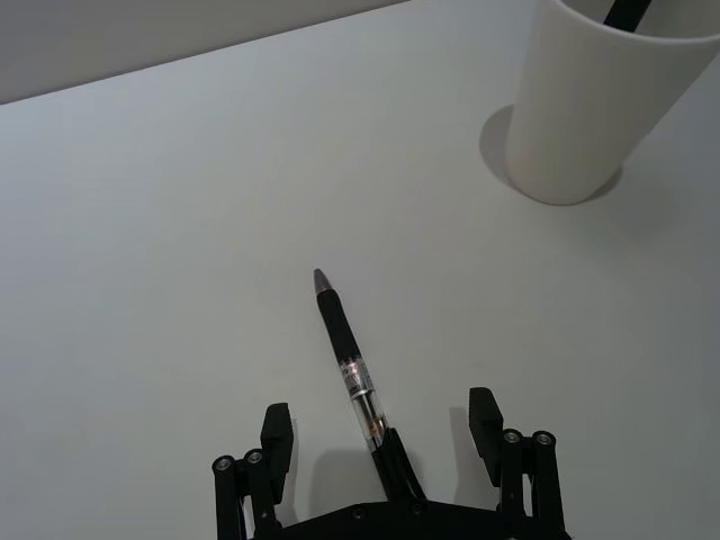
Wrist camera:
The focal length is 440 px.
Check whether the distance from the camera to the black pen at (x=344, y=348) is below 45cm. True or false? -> True
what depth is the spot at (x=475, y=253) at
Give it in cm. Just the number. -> 28.4
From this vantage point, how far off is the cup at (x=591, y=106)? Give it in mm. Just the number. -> 217
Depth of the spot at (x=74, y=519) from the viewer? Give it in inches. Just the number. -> 8.1
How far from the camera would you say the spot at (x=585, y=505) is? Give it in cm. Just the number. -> 21.2
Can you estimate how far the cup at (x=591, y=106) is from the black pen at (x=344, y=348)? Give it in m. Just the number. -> 0.175
